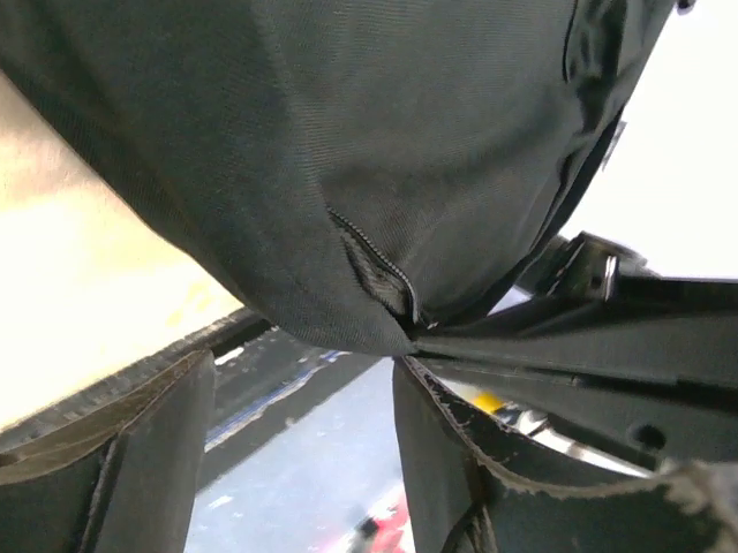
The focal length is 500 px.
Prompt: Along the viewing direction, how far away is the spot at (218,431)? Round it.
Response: ~31 cm

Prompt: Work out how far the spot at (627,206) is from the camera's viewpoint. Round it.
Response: ~70 cm

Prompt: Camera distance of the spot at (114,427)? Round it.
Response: ~8 cm

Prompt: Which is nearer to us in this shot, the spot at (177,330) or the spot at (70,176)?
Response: The spot at (70,176)

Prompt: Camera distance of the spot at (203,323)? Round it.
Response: ~25 cm

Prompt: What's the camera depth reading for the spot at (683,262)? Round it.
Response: ~69 cm

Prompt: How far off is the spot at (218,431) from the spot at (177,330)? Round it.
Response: ~10 cm

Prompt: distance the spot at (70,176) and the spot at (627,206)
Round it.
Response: ~71 cm

